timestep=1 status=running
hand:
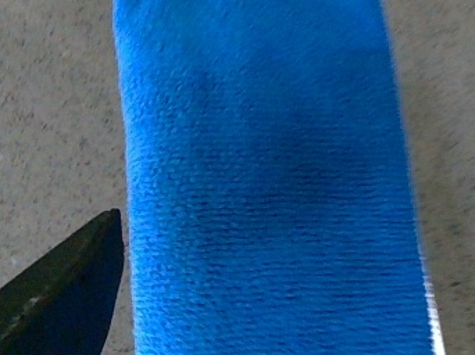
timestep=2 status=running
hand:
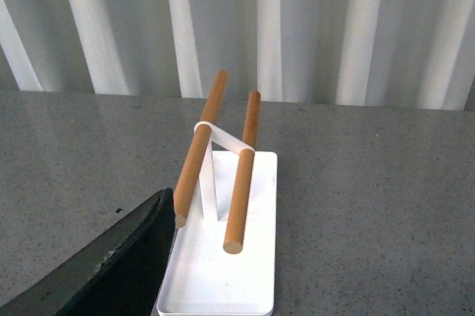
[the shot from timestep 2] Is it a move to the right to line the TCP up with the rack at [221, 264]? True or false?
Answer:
false
